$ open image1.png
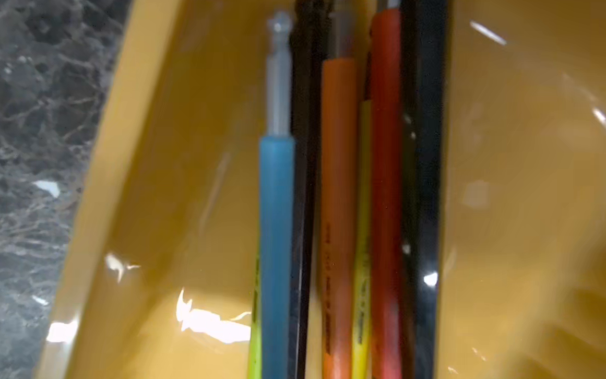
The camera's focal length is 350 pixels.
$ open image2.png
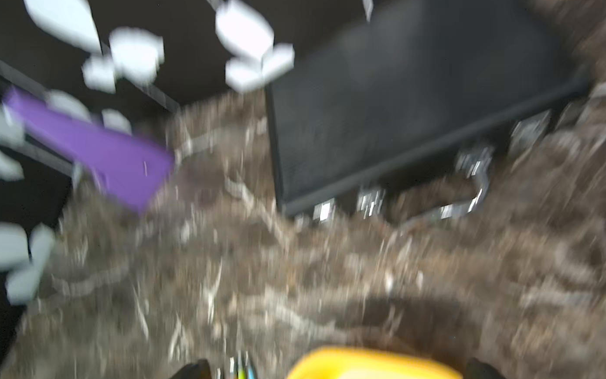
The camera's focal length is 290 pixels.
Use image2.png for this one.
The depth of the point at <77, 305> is 548 mm.
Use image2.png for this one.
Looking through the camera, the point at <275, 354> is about 319 mm away.
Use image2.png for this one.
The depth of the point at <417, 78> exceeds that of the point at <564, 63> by 70 mm.
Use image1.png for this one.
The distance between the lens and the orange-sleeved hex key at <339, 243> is 113 mm.
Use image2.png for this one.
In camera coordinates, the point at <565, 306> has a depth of 209 mm.
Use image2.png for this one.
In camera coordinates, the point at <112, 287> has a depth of 518 mm.
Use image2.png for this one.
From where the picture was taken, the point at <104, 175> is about 485 mm away.
